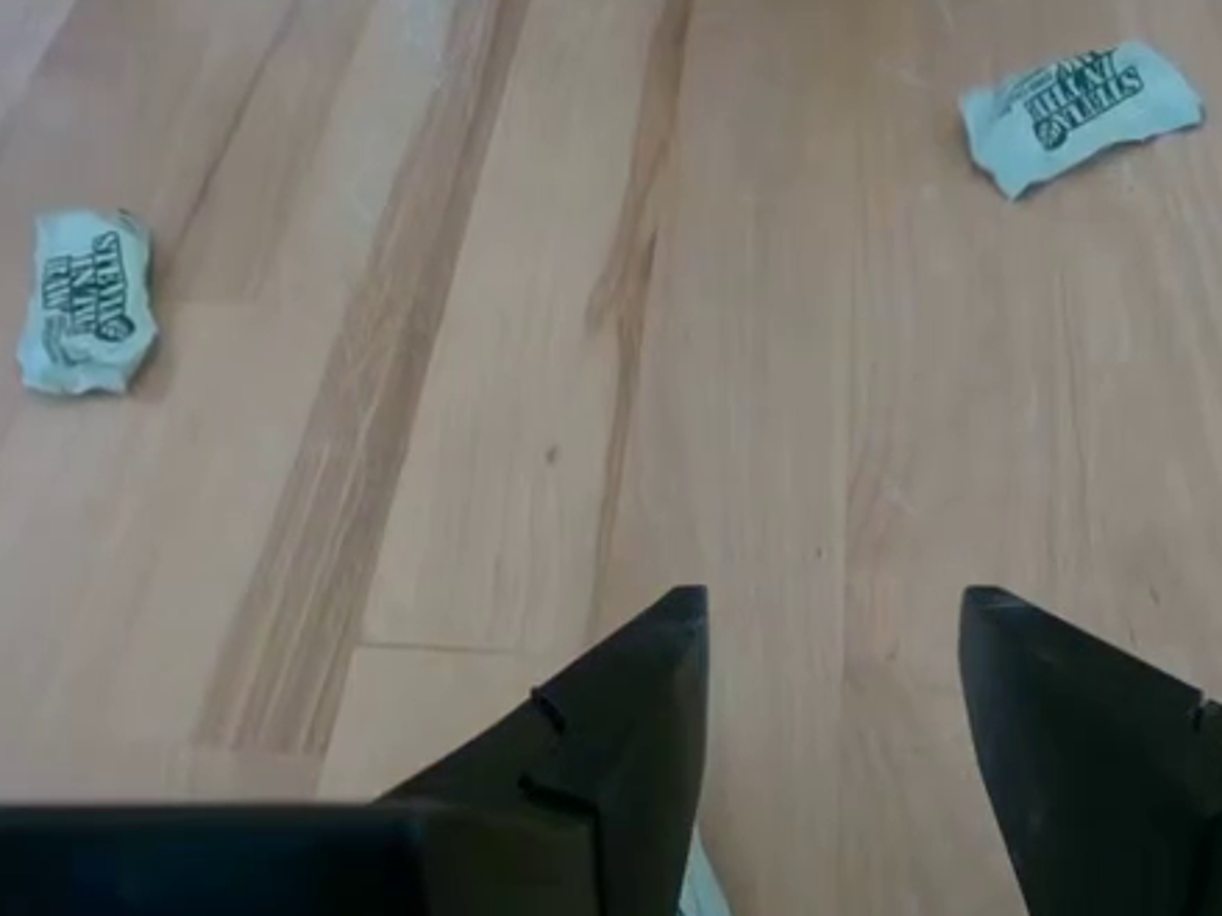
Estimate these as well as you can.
The real-world length of the green-and-white Stevia packet at (1109, 98) comes to approximately 2 in.
The camera depth at the green-and-white Stevia packet at (1109, 98) is 8 in.
Width-wise, the green-and-white Stevia packet at (1109, 98) comes in at 1 in.
